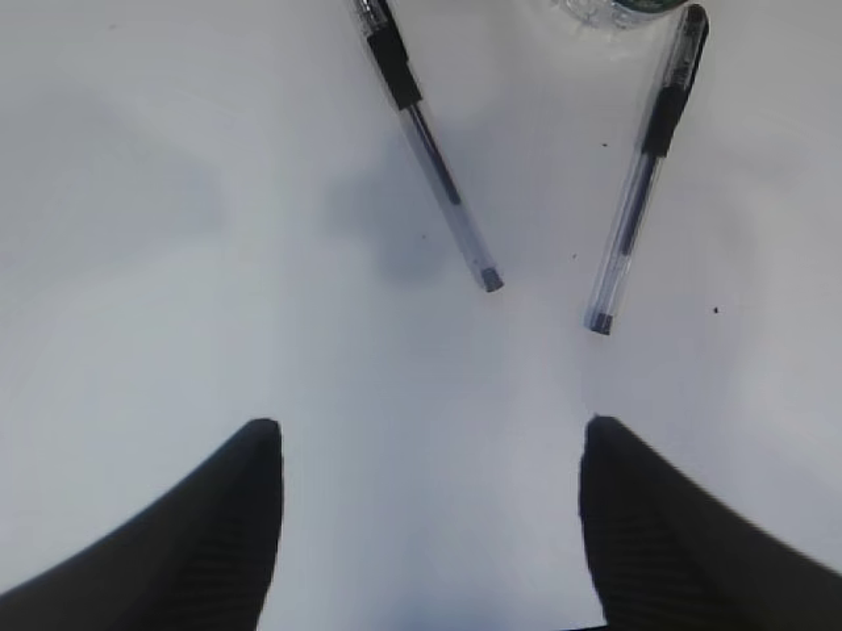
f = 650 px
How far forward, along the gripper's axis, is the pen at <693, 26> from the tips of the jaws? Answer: About 21.3cm.
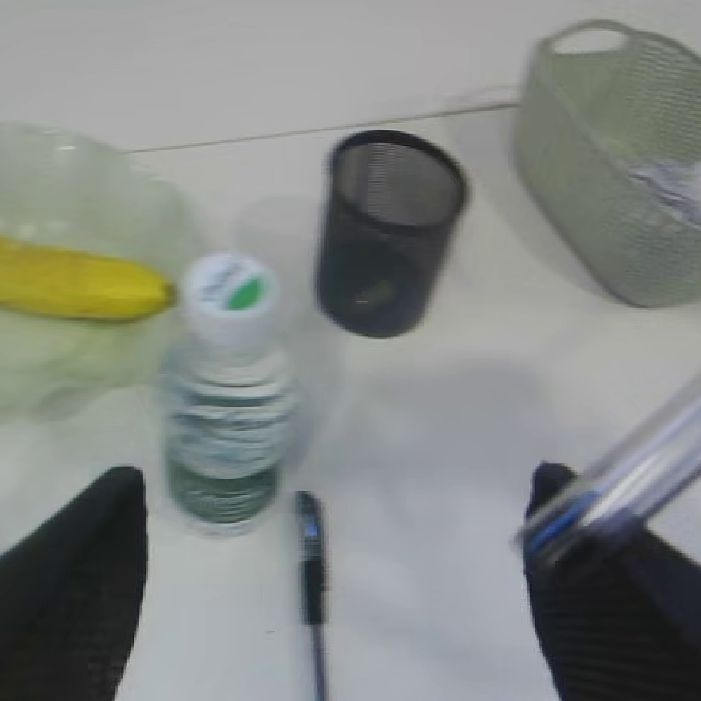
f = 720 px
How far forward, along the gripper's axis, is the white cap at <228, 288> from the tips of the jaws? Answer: About 13.2cm.
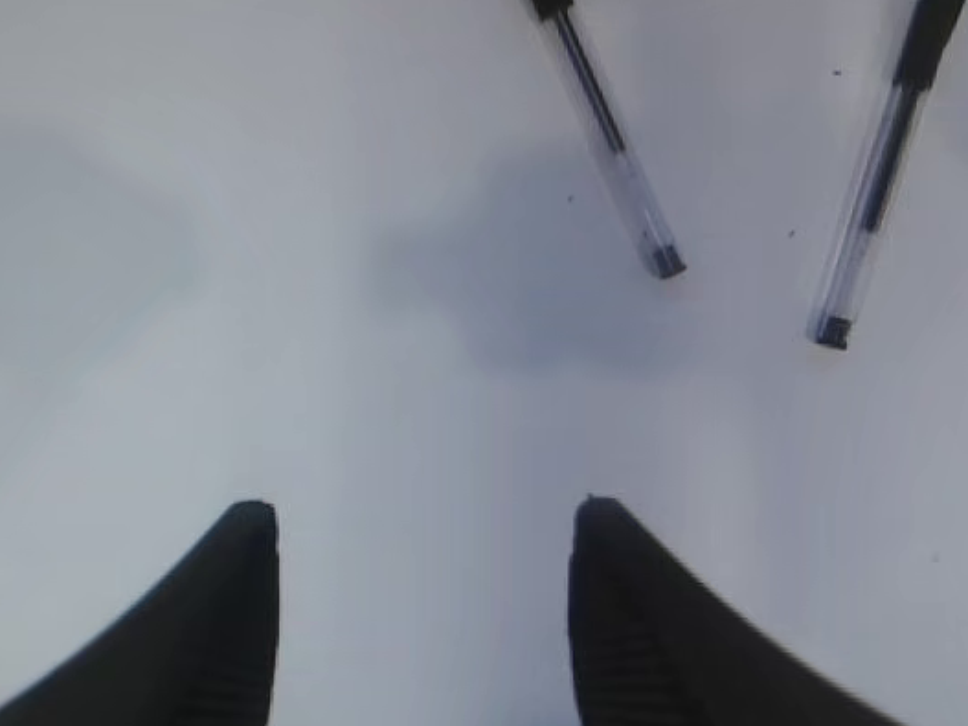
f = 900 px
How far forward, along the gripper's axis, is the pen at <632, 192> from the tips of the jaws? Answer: About 16.7cm.
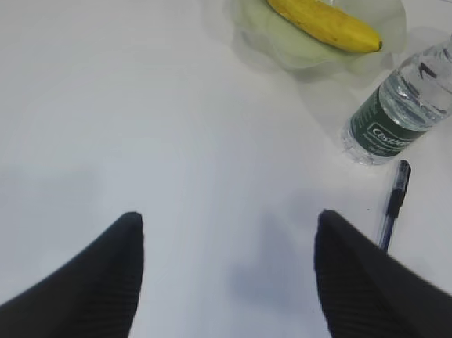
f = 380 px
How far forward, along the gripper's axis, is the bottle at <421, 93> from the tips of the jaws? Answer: About 20.3cm.
